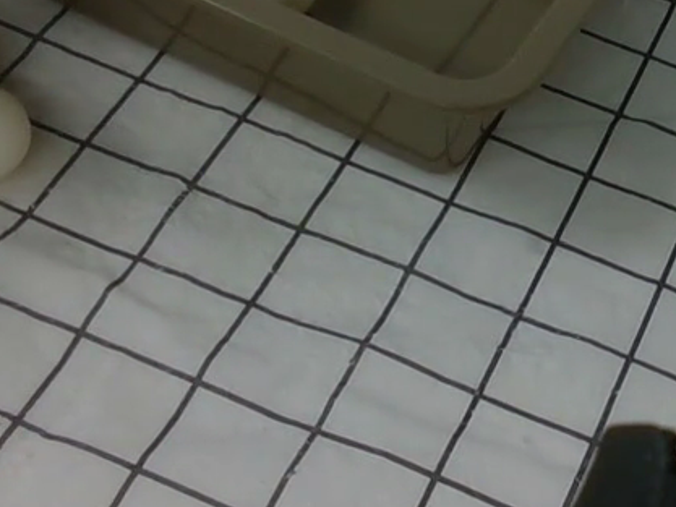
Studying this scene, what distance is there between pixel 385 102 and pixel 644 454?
491 mm

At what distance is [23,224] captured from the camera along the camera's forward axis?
613 mm

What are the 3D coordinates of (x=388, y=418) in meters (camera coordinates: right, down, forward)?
(0.019, 0.062, 0.563)

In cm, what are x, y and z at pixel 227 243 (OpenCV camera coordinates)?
(-4.3, -0.4, 60.7)

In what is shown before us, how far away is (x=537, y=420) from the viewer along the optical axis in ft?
1.845

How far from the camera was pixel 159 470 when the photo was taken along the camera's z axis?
0.553 m

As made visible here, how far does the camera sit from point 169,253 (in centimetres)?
60.5

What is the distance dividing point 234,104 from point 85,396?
0.146 metres

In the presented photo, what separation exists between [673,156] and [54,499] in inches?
11.23

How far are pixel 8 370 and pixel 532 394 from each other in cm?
19.1

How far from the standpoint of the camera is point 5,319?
0.589m

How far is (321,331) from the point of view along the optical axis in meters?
0.585

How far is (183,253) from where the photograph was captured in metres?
0.605

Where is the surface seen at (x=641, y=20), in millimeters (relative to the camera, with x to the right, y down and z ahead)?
(141, -110, 680)

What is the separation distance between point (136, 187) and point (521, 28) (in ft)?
0.614

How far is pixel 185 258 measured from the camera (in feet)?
1.983

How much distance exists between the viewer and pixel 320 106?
2.061ft

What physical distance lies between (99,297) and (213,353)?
0.163 feet
